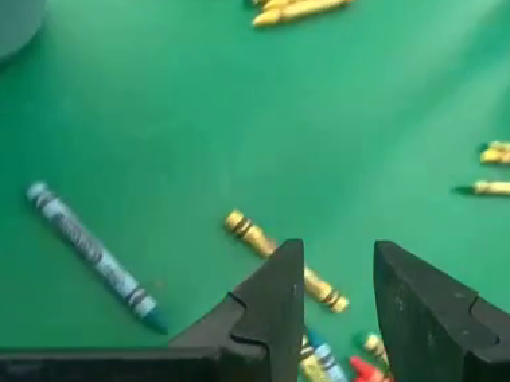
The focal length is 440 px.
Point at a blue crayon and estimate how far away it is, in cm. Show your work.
Location: (89, 253)
Edges: (31, 186), (166, 329)
Apparent size = sqrt((166 - 31)**2 + (329 - 186)**2) = 197 px
True size ~ 9.0 cm
Depth = focal length * true size / apparent size = 440 * 9.0 / 197 = 20.1 cm
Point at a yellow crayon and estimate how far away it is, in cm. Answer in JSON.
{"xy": [253, 234], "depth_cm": 22.8}
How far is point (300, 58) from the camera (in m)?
0.29
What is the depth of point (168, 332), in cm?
20.1
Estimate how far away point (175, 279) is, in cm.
21.1
